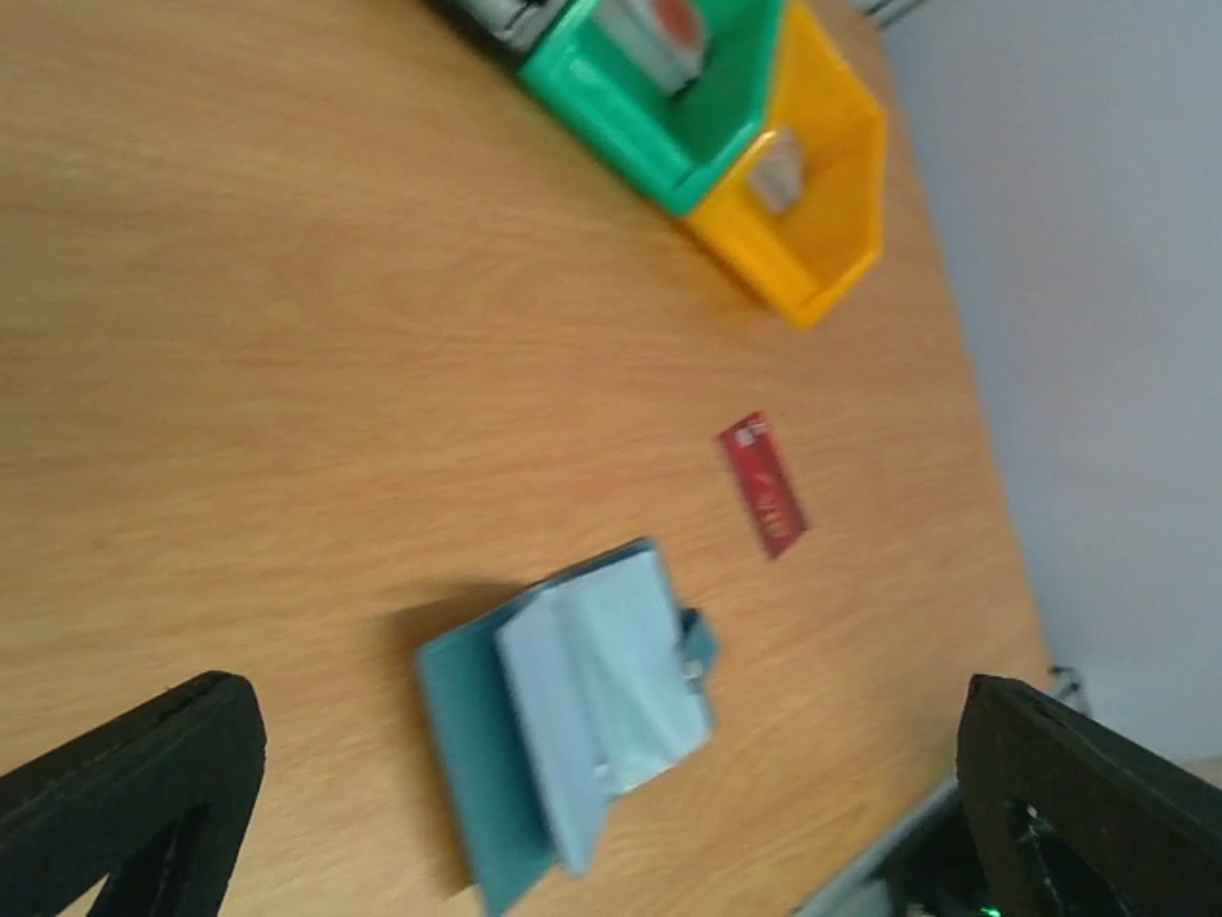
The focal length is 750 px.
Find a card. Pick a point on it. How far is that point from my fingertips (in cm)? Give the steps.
Where the fingertips would meet: at (610, 718), depth ≈ 9.5 cm
Card: at (749, 444), depth ≈ 46.7 cm
Ahead = object depth − fingertip depth = 46.7 − 9.5 = 37.2 cm
Right of the fingertips ≈ 8.9 cm
Down from the fingertips ≈ -3.9 cm
Straight-line distance = √(ahead² + right² + down²) = √(37.2² + 8.9² + (-3.9)²) = 38.4 cm
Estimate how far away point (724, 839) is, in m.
0.38
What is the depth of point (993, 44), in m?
0.74
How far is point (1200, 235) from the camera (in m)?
0.63
